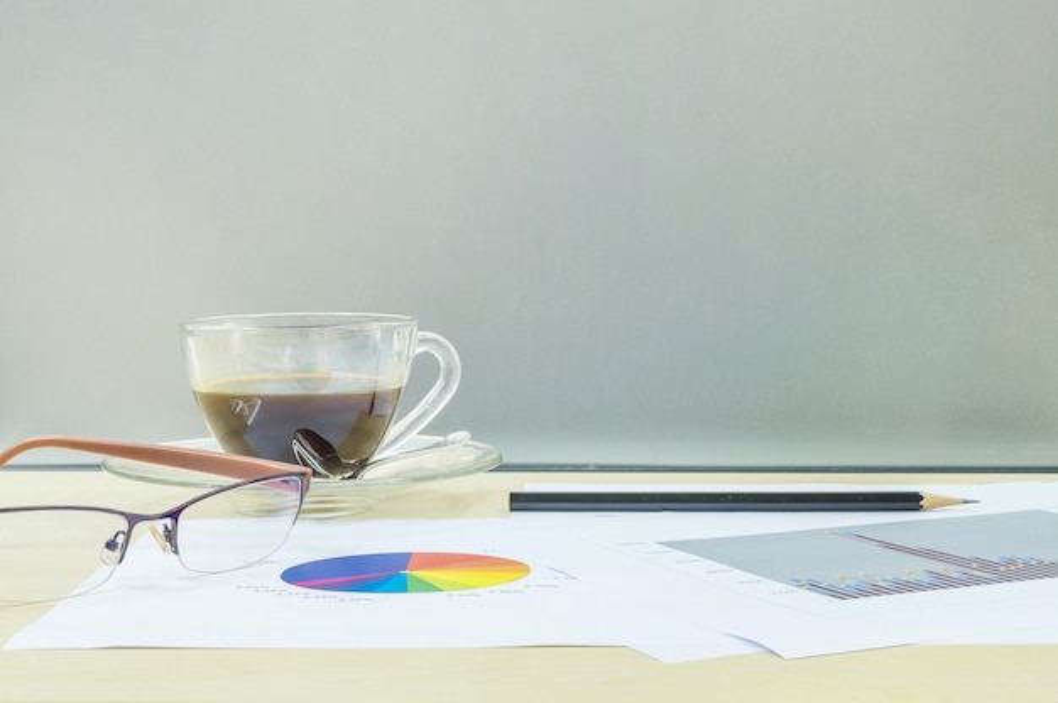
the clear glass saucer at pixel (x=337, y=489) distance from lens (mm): 646
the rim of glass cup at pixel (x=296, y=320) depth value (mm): 751
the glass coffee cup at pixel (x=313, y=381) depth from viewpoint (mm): 675
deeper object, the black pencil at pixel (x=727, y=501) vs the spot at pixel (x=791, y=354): spot at pixel (x=791, y=354)
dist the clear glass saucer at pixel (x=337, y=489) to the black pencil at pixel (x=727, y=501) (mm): 143
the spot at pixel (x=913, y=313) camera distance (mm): 843
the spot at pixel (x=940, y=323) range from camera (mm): 843
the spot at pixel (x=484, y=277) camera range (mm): 839
